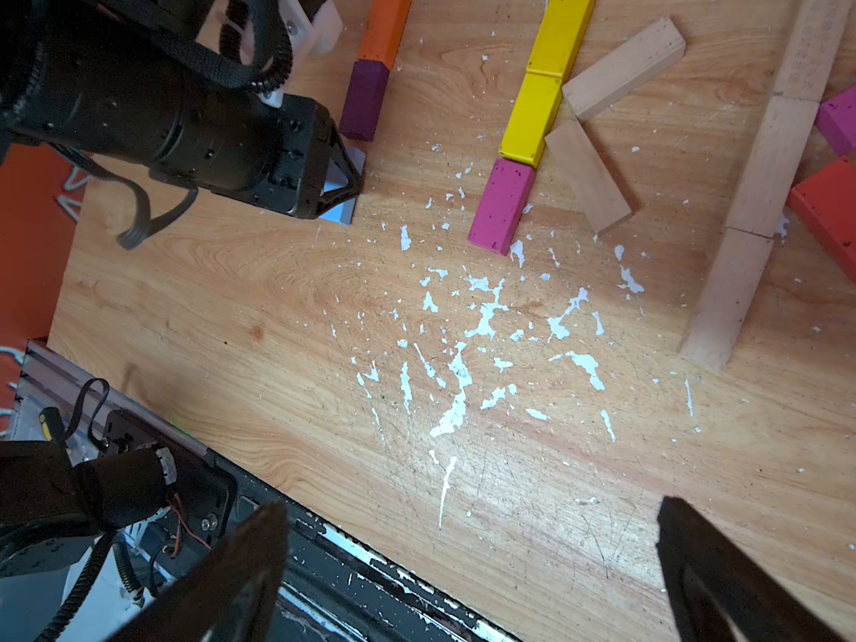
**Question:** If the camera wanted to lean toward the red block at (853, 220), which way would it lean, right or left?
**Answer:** right

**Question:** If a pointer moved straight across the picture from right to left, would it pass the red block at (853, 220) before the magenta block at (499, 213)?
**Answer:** yes

